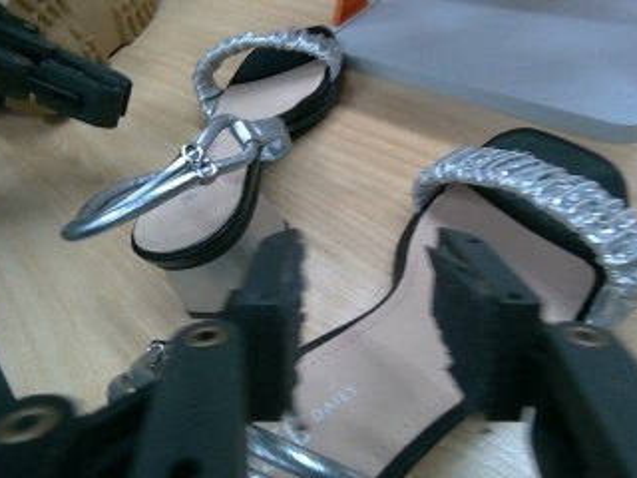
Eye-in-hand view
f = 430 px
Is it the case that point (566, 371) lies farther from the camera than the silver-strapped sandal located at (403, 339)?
nope
